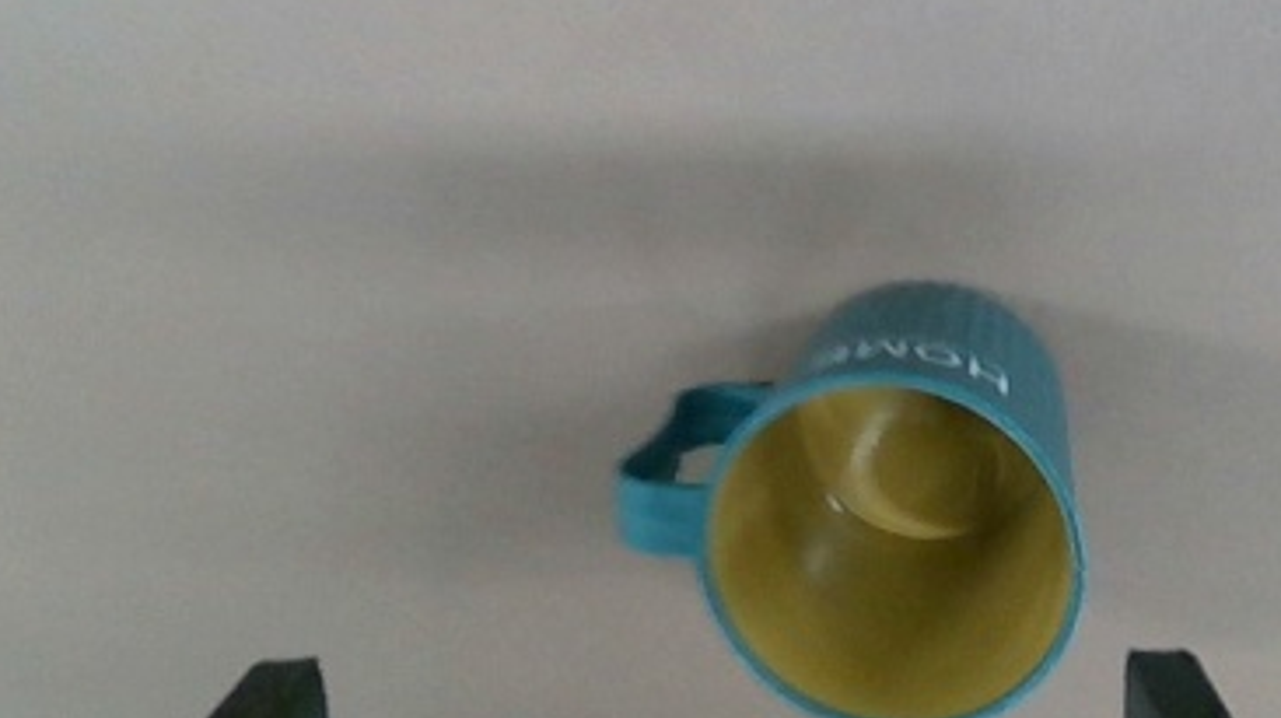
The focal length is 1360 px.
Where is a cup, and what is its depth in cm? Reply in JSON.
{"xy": [883, 527], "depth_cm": 36.7}
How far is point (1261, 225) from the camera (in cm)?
35.2
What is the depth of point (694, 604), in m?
0.395
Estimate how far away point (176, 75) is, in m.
0.391
